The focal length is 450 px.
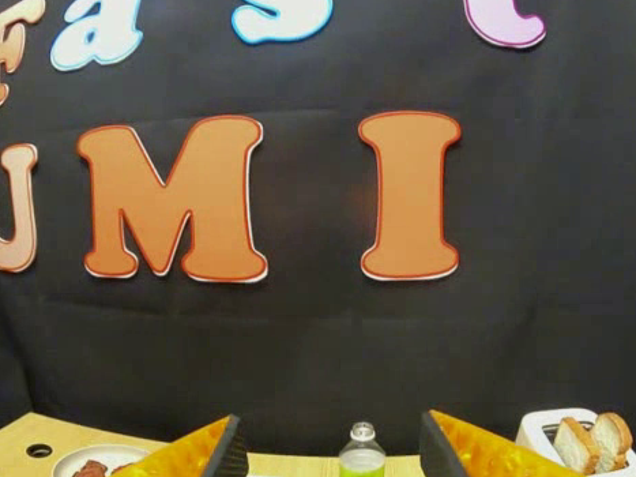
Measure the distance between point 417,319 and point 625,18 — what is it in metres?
0.872

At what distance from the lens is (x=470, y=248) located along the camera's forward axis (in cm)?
72.7

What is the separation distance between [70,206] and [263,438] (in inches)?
25.69

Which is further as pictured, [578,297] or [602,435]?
[578,297]

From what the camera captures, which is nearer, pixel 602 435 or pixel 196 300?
pixel 602 435

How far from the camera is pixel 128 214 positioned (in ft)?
2.451

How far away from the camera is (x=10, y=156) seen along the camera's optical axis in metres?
0.763

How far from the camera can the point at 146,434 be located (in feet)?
2.730

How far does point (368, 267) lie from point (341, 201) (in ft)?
0.449

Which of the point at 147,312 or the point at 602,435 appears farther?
the point at 147,312

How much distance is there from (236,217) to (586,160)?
65.3 centimetres

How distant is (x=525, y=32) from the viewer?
26.87 inches

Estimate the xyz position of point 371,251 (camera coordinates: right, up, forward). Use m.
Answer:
(0.090, -0.025, 0.738)

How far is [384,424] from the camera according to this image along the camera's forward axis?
0.768 meters

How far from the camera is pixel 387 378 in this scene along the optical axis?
0.761m

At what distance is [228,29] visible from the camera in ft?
2.296

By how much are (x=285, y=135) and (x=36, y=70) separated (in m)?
0.601

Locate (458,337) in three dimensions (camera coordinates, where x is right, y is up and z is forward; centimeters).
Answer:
(25.1, -20.3, 74.1)

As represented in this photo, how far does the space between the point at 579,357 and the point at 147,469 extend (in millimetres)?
853

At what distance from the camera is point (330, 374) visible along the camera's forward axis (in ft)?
2.528

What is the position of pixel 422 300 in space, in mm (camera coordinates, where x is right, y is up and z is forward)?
(182, -123, 741)
